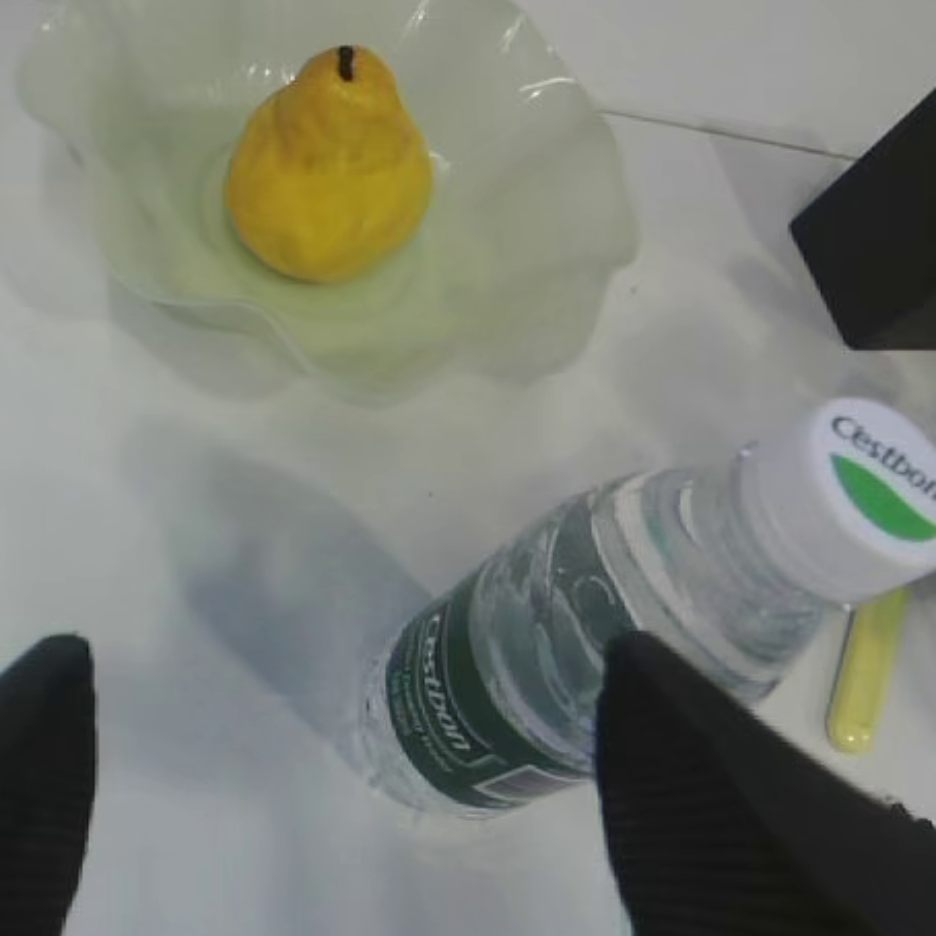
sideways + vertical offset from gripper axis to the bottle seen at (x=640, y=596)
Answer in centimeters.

5.7 cm to the right, 2.6 cm down

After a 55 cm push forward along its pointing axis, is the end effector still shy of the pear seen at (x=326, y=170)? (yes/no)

No

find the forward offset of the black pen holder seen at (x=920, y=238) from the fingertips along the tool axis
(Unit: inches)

13.1 in

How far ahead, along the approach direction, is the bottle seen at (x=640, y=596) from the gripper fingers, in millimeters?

73 mm

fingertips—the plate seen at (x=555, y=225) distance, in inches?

12.2 in

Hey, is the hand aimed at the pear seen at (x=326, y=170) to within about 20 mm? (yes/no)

No

